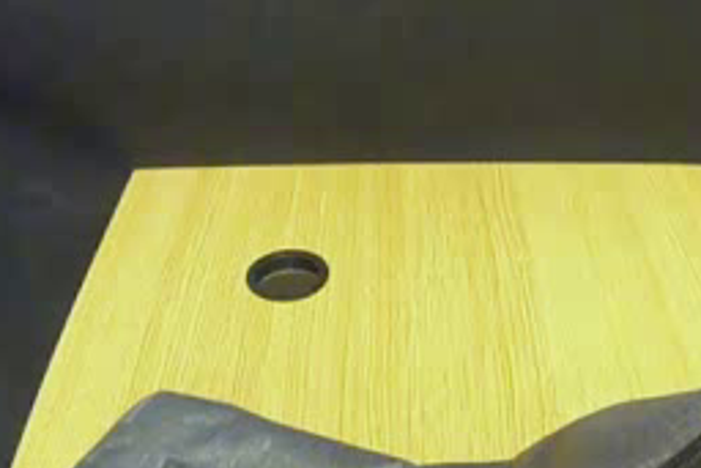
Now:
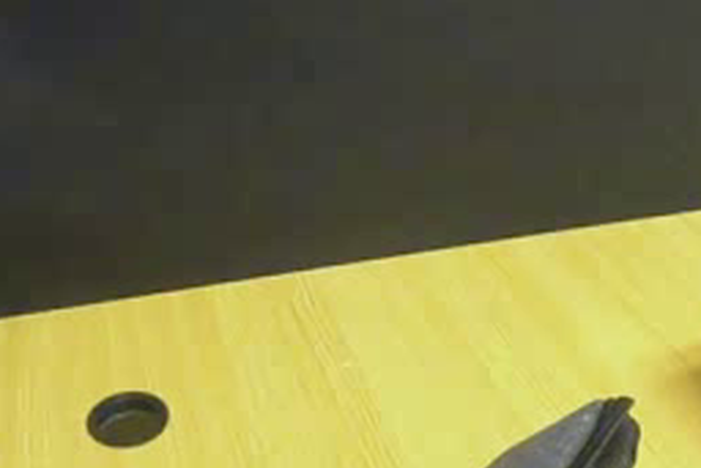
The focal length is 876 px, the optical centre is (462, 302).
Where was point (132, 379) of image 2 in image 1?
[304, 239]
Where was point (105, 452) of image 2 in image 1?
[257, 303]
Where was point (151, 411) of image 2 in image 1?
[313, 271]
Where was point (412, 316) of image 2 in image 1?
[599, 224]
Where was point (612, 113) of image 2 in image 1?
out of view
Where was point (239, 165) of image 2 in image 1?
[446, 49]
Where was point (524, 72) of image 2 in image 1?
out of view
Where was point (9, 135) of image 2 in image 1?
out of view
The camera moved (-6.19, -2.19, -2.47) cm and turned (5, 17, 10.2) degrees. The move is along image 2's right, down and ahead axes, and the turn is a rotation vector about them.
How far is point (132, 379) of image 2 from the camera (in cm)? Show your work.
In image 1: (304, 239)
Lens distortion: too large to triangulate
Estimated depth: about 59.7 cm
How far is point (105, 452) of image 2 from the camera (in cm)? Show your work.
In image 1: (257, 303)
Lens distortion: too large to triangulate
Estimated depth: about 53.6 cm
